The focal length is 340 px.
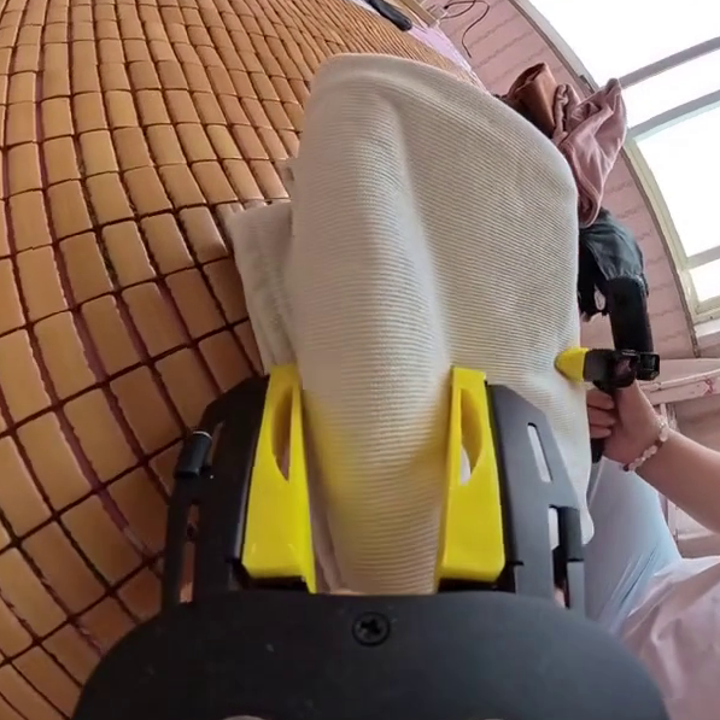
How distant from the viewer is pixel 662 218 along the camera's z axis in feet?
4.72

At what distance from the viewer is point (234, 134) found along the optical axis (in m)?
0.27

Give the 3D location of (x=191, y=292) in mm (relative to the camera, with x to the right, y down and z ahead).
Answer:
(-113, -45, 210)

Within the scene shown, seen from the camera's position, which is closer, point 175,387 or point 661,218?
point 175,387

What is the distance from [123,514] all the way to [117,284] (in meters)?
0.14

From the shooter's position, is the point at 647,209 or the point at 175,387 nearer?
the point at 175,387

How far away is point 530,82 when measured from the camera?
586 millimetres

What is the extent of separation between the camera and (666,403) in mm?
1559

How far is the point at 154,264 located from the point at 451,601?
9.32 inches

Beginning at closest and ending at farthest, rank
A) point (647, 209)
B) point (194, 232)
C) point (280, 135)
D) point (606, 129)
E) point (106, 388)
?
point (106, 388), point (194, 232), point (280, 135), point (606, 129), point (647, 209)

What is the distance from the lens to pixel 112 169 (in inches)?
7.41

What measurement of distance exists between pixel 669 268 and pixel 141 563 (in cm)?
240.9

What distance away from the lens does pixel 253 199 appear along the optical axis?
268mm

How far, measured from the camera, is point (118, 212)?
7.37 inches

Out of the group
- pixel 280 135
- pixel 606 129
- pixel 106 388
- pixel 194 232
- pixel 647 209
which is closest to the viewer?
pixel 106 388

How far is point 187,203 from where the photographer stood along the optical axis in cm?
22.4

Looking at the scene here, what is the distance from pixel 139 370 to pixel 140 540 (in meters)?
0.10

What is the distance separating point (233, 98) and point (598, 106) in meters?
0.98

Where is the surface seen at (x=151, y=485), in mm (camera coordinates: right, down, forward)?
(-117, 69, 162)

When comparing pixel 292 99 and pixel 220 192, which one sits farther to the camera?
pixel 292 99

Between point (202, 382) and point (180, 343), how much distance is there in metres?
0.03

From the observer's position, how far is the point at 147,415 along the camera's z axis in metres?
0.17

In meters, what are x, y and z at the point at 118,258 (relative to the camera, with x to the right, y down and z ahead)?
(-0.156, -0.064, 0.182)
